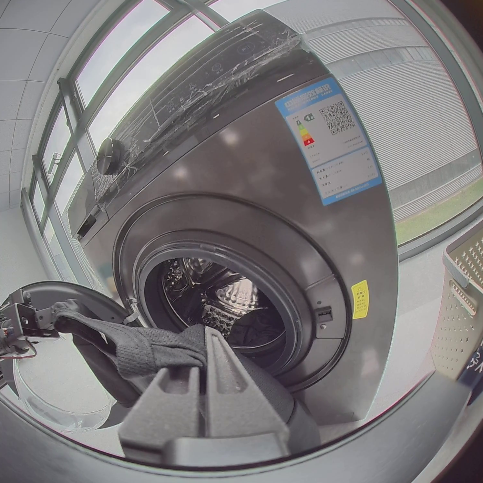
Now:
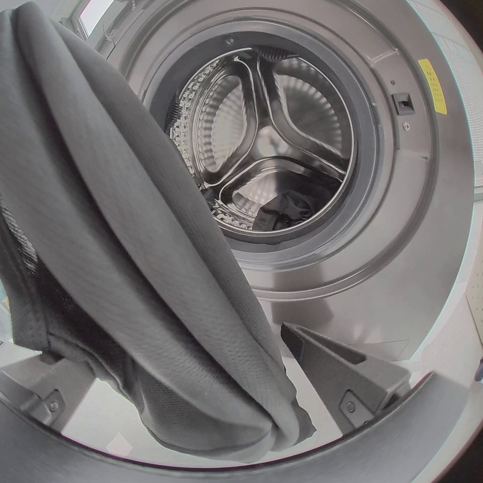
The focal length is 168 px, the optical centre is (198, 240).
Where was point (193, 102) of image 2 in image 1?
hidden
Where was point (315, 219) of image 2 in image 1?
[269, 345]
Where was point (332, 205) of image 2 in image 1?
[280, 340]
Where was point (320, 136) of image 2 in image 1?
hidden
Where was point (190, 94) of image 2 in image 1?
hidden
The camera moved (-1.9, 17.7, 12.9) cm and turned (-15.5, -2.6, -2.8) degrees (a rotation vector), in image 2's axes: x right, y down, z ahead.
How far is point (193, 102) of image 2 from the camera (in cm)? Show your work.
Same point in image 1: hidden, so can't triangulate
Estimated depth ≈ 40.7 cm
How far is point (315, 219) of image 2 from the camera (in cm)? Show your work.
Same point in image 1: (269, 345)
Lens distortion: too large to triangulate
Estimated depth ≈ 22.3 cm
